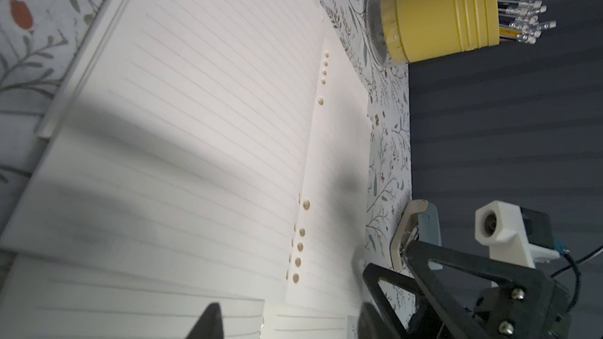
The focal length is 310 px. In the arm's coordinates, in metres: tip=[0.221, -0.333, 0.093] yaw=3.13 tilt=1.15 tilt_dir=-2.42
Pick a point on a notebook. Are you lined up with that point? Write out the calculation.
Notebook: pixel (83, 336)
Spot straight below the gripper: (142, 287)
Offset right in the image ≈ -0.022 m
Offset up in the image ≈ -0.012 m
Image right, in the arm's axes = (cos(yaw), sin(yaw)) = (cos(3.13), sin(3.13)) = (-1.000, 0.012)
Image up, in the arm's axes = (-sin(yaw), cos(yaw)) = (-0.012, -1.000)
Move = offset right × image right + offset up × image up = -0.022 × (-1.000, 0.012) + (-0.012) × (-0.012, -1.000) = (0.022, 0.012) m
New position = tip + move = (0.221, -0.333) + (0.022, 0.012) = (0.243, -0.321) m
Length of the move = √(0.022² + 0.012²) = 0.025 m
Lined up (within 0.02 m)? 0.025 ≥ 0.02, so no
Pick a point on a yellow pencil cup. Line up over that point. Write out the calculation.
Yellow pencil cup: pixel (433, 14)
Spot straight below the gripper: (142, 287)
Offset right in the image ≈ 0.307 m
Offset up in the image ≈ 0.257 m
Image right, in the arm's axes = (cos(yaw), sin(yaw)) = (cos(3.13), sin(3.13)) = (-1.000, 0.012)
Image up, in the arm's axes = (-sin(yaw), cos(yaw)) = (-0.012, -1.000)
Move = offset right × image right + offset up × image up = 0.307 × (-1.000, 0.012) + 0.257 × (-0.012, -1.000) = (-0.310, -0.253) m
New position = tip + move = (0.221, -0.333) + (-0.310, -0.253) = (-0.089, -0.586) m
Length of the move = √((-0.310)² + (-0.253)²) = 0.400 m
Lined up before moving (within 0.02 m)? 0.400 ≥ 0.02, so no
